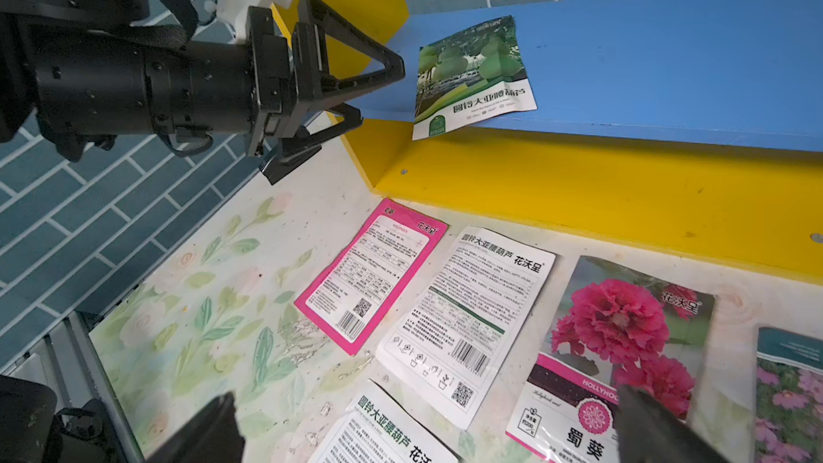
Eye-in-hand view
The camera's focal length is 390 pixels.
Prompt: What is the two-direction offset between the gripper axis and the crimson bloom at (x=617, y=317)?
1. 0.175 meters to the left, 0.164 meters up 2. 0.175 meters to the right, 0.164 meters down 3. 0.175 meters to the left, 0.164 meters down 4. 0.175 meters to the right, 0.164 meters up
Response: 2.

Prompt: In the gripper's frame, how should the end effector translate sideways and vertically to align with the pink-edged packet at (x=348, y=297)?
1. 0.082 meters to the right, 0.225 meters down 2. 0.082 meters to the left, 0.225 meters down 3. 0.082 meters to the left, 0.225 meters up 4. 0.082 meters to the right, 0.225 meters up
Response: 2.

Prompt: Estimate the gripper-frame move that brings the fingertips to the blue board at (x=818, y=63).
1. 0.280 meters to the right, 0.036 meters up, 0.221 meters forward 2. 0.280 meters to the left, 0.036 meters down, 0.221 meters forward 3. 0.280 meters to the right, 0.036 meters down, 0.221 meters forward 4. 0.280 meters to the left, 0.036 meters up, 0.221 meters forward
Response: 1.

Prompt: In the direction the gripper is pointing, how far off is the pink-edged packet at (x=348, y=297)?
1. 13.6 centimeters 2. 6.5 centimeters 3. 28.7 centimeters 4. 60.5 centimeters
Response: 3.

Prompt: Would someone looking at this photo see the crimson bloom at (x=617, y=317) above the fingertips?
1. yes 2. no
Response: 1.

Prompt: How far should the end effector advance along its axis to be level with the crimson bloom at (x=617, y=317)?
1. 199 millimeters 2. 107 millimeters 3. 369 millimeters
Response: 1.

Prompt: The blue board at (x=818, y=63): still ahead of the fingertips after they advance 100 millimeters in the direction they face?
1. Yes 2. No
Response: 1.

